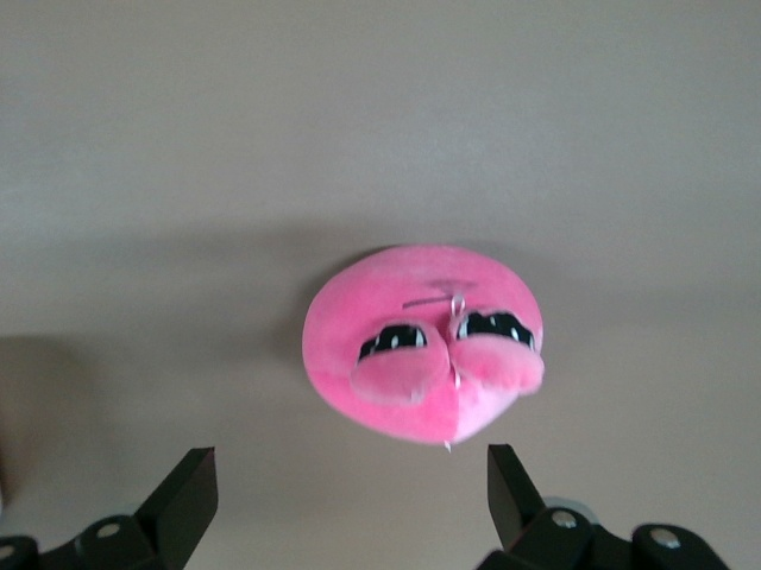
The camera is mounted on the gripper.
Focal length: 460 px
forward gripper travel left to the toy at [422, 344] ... 9.9 cm
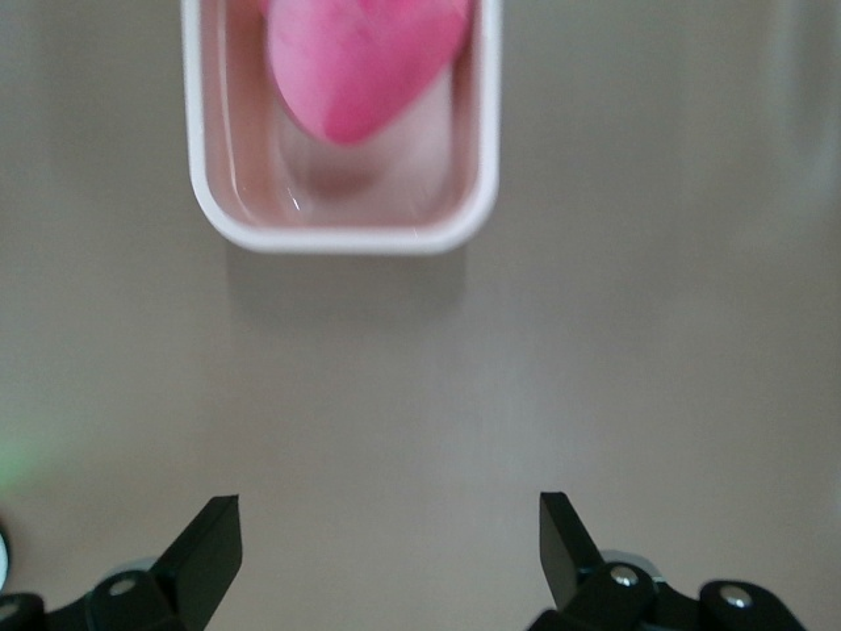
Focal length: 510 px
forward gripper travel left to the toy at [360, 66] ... 27.3 cm
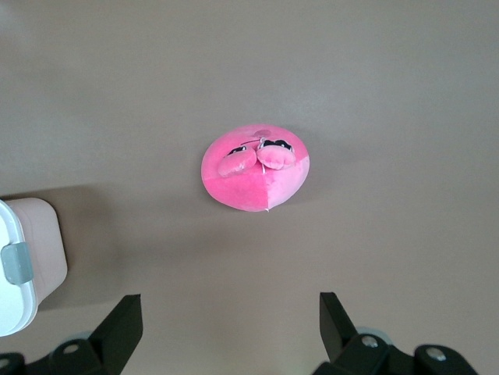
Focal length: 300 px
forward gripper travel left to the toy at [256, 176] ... 29.1 cm
